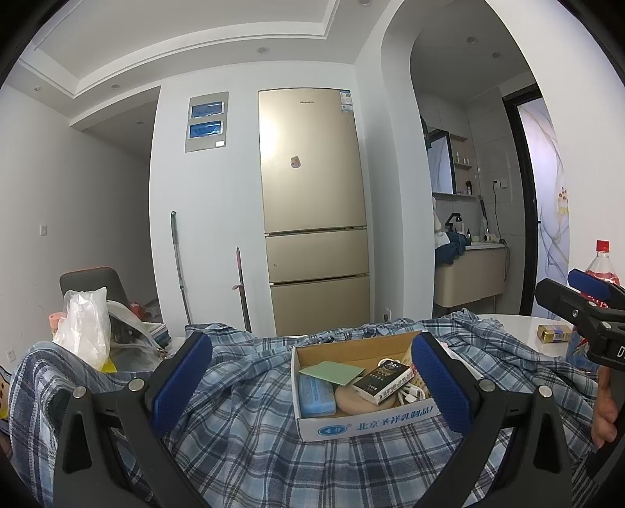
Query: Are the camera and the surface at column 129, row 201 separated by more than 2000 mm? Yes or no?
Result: yes
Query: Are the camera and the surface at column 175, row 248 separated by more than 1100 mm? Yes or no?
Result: yes
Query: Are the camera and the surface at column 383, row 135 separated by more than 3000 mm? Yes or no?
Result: no
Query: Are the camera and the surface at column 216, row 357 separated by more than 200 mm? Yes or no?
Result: yes
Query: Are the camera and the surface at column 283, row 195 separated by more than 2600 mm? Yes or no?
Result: no
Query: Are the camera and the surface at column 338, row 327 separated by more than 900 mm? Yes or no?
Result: yes
